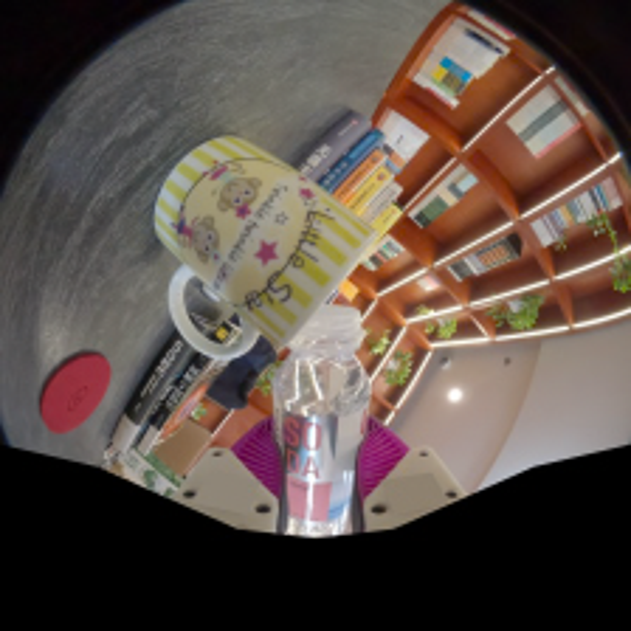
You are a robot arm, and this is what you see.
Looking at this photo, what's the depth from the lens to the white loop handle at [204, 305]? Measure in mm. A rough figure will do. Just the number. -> 237
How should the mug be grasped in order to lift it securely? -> Firmly by its handle, keeping it steady
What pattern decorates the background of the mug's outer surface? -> Yellow and white stripes
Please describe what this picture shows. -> A wrist or gripper camera with magenta fingers views a clear bottle and a decorated mug above a grey surface, with books and lit wooden shelves in the background.
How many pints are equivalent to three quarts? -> Three quarts are equivalent to six pints.
